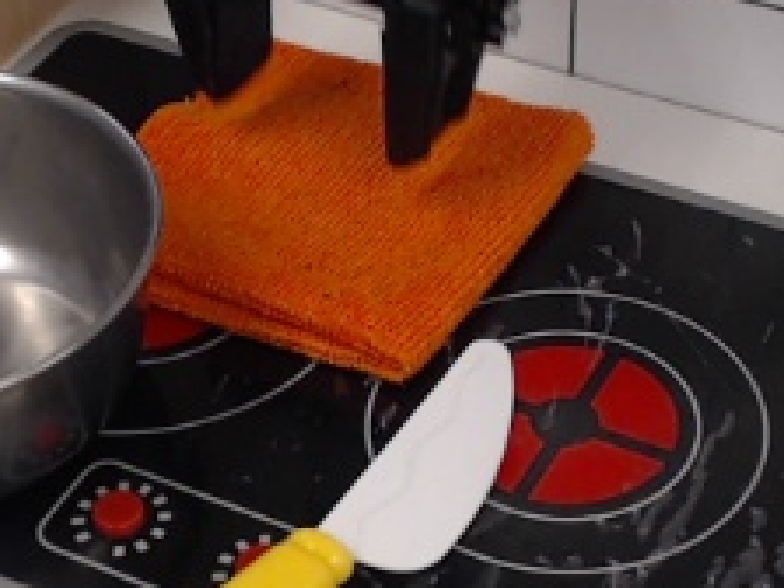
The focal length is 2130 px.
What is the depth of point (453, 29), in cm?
49.3
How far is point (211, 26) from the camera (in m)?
0.53
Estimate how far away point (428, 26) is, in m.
0.49
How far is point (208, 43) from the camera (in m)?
0.53
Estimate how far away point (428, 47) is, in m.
0.49
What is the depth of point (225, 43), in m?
0.54
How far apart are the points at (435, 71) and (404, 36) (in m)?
0.01
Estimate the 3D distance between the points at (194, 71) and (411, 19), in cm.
7.4
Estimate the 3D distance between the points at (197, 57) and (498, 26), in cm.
8.5
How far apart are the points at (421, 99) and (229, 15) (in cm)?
6.2
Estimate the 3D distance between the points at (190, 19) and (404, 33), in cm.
6.3
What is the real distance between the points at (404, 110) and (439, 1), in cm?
3.4
